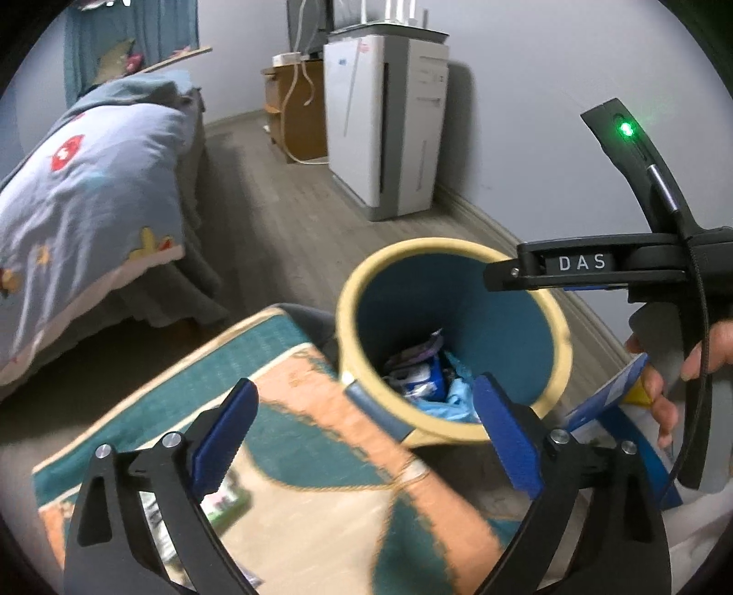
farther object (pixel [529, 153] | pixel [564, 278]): pixel [529, 153]
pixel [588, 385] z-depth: 0.480 m
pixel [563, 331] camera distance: 0.262 m
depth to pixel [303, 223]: 0.842 m
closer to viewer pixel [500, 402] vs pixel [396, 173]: pixel [500, 402]
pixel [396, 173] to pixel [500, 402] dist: 0.780 m
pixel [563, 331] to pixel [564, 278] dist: 0.220 m
